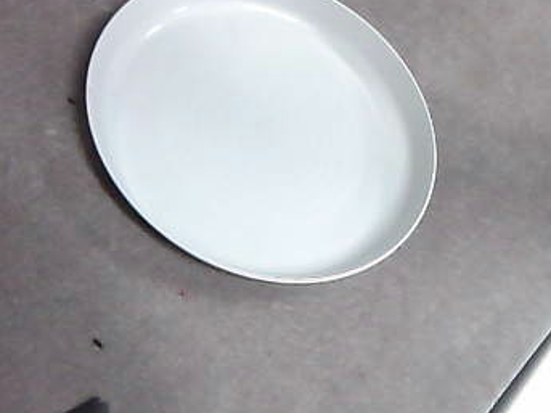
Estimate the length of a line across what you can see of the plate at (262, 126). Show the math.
Actual size ≈ 18.8 cm
Edge pixels: (97, 43), (424, 207)
Size in pixels = √((424 − 97)² + (207 − 43)²) = 366 px
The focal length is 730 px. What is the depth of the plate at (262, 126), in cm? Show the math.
Depth = focal length × actual size / size in pixels = 730 × 18.8 / 366 = 37.5 cm
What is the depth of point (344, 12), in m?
0.429
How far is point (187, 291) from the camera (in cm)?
34.2
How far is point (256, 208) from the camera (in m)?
0.370
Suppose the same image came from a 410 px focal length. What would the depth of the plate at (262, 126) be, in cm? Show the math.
Depth = focal length × actual size / size in pixels = 410 × 18.8 / 366 = 21.1 cm
